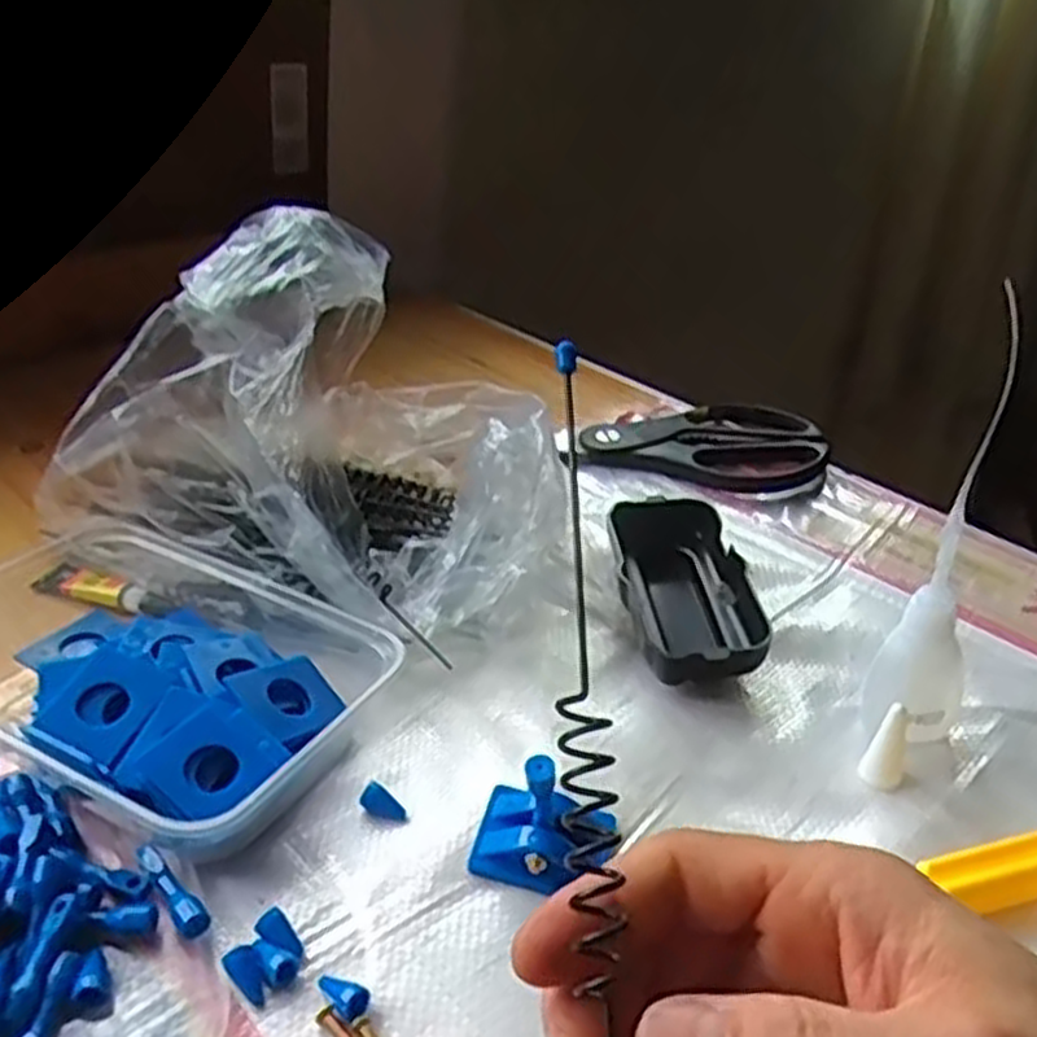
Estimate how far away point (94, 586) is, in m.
0.428
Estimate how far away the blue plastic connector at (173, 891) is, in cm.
30.9
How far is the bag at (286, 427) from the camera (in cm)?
44.3
